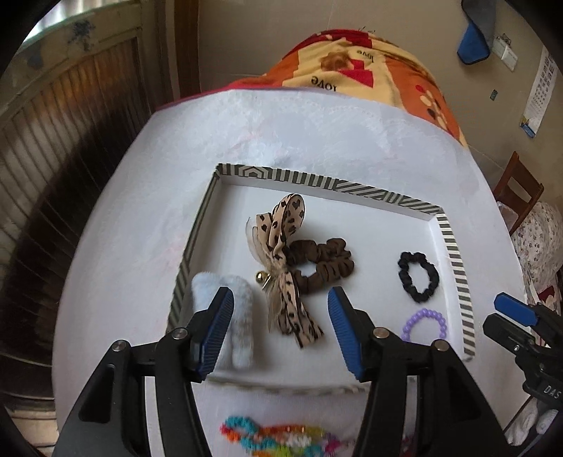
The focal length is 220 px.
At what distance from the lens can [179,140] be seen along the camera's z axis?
289mm

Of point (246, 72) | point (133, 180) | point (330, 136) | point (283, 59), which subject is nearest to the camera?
point (133, 180)

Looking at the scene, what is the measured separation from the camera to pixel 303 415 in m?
0.145

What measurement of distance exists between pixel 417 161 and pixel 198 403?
0.459 metres

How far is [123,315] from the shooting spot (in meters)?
0.166

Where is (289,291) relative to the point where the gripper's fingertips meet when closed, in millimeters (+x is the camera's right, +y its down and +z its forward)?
(7, 14, 53)

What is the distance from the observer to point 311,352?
17.8 cm

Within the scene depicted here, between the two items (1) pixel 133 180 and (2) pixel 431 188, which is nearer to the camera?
(1) pixel 133 180

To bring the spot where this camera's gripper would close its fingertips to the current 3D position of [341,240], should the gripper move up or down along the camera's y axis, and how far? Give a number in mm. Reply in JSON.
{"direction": "up", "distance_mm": 29}

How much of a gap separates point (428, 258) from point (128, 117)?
25.39 inches

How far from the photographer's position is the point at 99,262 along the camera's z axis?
18.7 centimetres

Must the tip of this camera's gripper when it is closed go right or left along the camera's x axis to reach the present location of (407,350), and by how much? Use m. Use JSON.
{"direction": "right", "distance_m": 0.050}

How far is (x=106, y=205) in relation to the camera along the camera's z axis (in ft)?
0.738

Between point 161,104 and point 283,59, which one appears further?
point 161,104

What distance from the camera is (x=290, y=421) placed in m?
0.141

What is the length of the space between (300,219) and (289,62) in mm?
428

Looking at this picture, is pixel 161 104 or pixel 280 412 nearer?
pixel 280 412

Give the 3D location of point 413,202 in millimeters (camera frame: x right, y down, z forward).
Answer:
(186, -47, 262)

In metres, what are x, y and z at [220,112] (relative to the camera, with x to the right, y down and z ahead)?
(-0.098, -0.197, 0.297)

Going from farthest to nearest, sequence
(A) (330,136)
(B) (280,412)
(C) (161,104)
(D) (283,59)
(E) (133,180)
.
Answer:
1. (C) (161,104)
2. (D) (283,59)
3. (A) (330,136)
4. (E) (133,180)
5. (B) (280,412)

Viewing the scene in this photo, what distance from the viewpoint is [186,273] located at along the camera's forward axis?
179 millimetres

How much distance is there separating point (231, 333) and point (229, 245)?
10.0 cm

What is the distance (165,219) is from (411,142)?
412 mm

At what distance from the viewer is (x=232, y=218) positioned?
0.241 meters

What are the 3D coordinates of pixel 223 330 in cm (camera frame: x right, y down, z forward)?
(-2.8, 4.7, 9.6)

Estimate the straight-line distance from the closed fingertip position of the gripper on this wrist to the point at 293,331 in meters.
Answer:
0.068

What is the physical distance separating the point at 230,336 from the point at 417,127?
0.454 metres
